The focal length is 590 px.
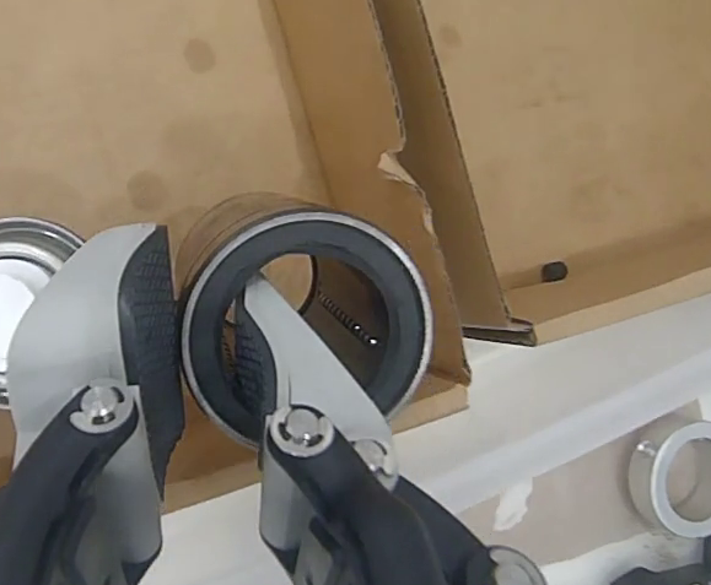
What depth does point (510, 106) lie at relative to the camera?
0.875ft

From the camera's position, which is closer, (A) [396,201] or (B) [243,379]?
(B) [243,379]

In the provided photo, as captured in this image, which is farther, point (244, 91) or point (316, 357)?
point (244, 91)

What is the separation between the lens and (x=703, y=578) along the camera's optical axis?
28.2 cm

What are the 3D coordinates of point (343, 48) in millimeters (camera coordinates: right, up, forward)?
(-3, 79, 194)

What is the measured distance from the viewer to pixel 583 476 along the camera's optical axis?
27.8cm

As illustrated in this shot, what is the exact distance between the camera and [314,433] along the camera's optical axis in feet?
0.309

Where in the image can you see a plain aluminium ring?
[689, 477]

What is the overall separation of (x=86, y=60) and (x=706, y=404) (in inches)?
12.04

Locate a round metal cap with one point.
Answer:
(0, 308)

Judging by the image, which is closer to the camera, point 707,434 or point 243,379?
point 243,379

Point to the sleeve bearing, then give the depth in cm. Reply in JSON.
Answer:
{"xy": [394, 287], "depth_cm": 13.6}

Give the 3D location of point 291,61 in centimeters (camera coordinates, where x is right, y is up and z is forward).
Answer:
(-2.4, 9.0, 22.8)

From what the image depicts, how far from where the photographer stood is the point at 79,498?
0.257 ft

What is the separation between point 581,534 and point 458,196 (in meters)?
0.171

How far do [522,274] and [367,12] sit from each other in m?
0.134

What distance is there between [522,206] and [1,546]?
0.241 meters

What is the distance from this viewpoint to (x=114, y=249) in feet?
0.375

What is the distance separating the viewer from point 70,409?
0.088 metres

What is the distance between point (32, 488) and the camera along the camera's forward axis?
2.95 inches
